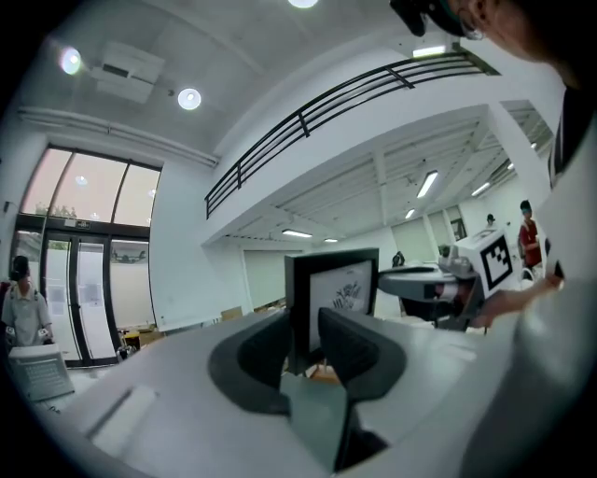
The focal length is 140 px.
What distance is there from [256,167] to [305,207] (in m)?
1.27

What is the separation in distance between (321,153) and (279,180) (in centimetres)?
61.0

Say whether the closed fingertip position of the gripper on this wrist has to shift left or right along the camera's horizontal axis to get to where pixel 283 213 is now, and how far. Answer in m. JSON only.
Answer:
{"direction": "left", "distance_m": 0.410}

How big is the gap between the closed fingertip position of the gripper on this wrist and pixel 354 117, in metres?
1.82

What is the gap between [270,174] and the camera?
1778 mm

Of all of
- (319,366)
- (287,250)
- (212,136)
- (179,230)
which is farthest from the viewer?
(287,250)

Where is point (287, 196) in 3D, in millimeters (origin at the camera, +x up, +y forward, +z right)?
(723, 2379, -262)

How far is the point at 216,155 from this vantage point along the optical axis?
10.983 ft

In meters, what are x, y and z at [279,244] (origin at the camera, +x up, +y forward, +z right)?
(-0.236, 5.462, -0.922)

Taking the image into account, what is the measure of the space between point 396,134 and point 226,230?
297.2 cm

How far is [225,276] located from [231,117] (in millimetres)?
4364

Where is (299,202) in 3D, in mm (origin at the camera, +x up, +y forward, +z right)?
(695, 2663, -58)

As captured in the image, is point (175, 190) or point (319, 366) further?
point (175, 190)

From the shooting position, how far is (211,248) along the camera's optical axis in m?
3.23

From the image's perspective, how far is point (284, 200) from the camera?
248.1 cm

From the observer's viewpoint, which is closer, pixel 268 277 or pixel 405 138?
pixel 405 138

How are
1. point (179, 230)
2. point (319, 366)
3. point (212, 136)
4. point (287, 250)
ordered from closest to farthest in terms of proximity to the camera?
point (319, 366) < point (179, 230) < point (212, 136) < point (287, 250)

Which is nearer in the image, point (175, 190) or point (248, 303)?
point (175, 190)

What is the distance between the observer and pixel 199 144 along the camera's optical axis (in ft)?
10.15

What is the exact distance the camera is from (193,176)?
3122 millimetres

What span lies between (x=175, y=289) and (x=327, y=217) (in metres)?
4.04

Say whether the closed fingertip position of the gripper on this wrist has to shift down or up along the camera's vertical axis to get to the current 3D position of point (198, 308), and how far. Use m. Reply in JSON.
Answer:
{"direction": "down", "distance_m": 1.522}

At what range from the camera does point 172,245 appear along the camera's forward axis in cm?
245.5

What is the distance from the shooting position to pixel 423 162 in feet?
6.24

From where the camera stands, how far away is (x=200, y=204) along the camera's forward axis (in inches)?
125.91

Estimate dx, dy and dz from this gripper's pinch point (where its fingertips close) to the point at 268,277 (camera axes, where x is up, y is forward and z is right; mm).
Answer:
(-1299, 4515, -1190)

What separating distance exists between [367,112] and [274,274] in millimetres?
4934
